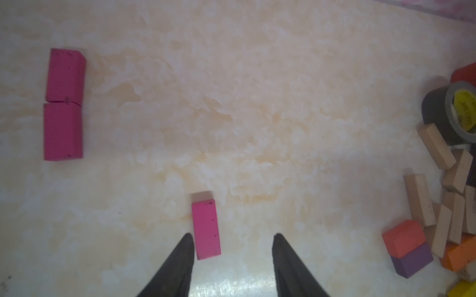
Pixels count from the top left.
Query: If you traced a finger across the picture starting from its right side, would it hit the magenta block @ (204, 209) after the purple block @ (419, 258)?
Result: yes
Query: Where should a text box go to avoid covering the purple block @ (419, 258), right or left?
Result: left
